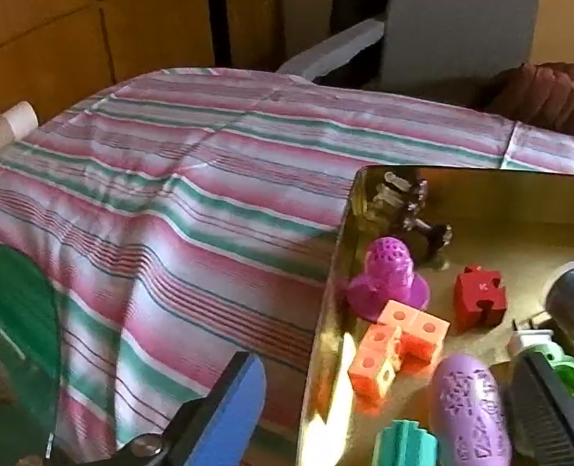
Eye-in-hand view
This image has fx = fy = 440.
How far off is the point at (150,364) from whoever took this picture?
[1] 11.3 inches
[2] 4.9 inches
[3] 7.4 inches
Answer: [1]
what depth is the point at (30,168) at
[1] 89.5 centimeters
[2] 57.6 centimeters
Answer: [2]
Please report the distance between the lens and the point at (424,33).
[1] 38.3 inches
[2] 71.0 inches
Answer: [1]
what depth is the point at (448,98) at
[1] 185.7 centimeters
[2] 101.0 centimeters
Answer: [2]
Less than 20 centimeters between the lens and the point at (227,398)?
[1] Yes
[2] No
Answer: [1]
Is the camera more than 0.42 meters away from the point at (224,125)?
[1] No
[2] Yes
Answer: [2]
